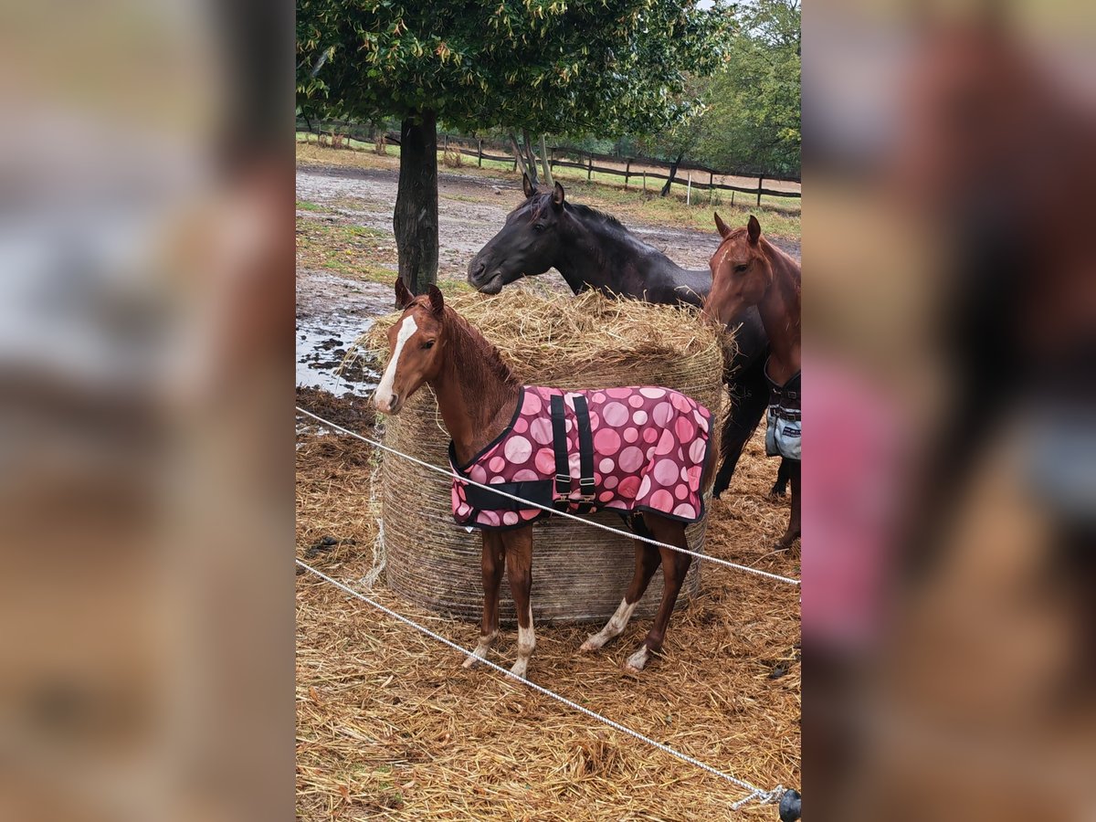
Estimate the camera's range to the pink polka dot blanket.
[a] 47 centimeters
[b] 425 centimeters
[c] 98 centimeters
[d] 204 centimeters
[b]
wondering how long the chestnut horse at (479, 427) is
[a] 32 centimeters
[b] 292 centimeters
[c] 67 centimeters
[d] 140 centimeters
[d]
the depth at the chestnut horse at (479, 427)?
[a] 204 centimeters
[b] 47 centimeters
[c] 426 centimeters
[d] 97 centimeters
[c]
